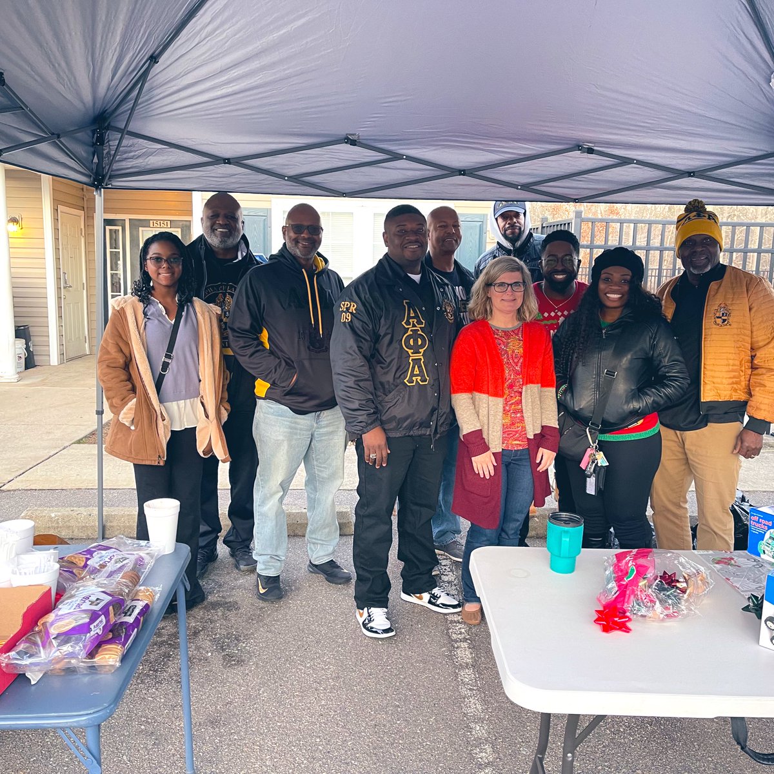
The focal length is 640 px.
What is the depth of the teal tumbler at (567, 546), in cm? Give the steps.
Edges: (567, 512), (562, 573)
Real size ≈ 18.7 cm
Size in pixels = √((567 - 562)² + (573 - 512)²) = 61 px
Distance from the camera = focal length × real size / size in pixels = 640 × 18.7 / 61 = 196.2 cm
